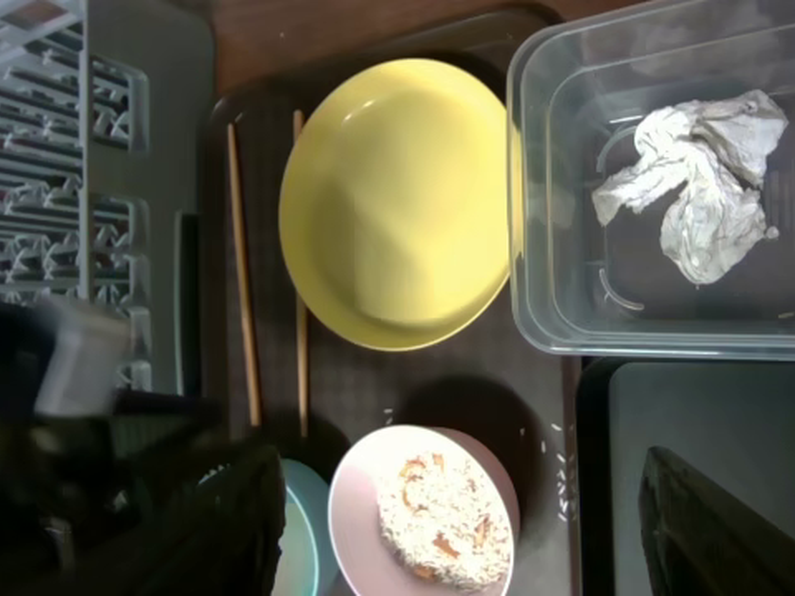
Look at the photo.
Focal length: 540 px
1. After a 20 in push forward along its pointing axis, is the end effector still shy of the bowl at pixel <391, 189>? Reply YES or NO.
NO
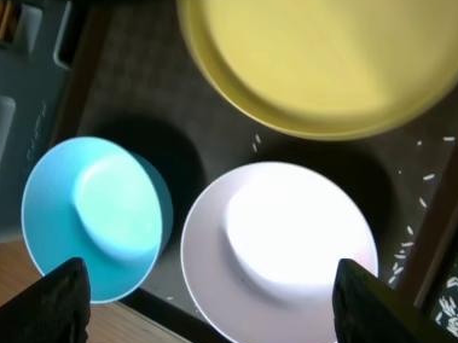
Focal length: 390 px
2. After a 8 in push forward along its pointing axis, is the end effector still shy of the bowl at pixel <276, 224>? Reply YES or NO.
NO
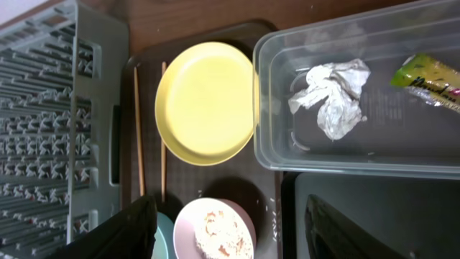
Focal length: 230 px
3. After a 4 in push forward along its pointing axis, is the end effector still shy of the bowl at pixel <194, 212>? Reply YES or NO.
YES
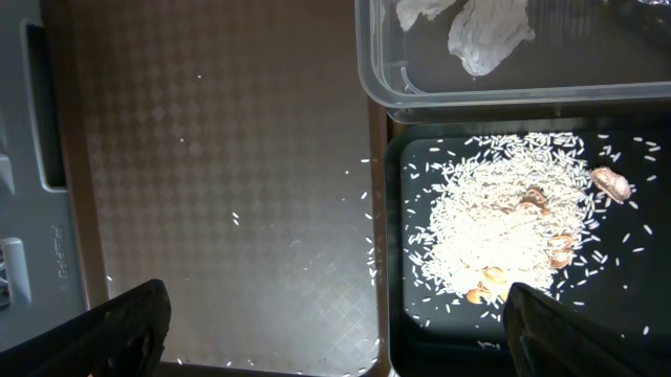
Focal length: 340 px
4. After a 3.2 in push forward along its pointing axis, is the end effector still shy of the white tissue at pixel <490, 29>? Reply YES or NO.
YES
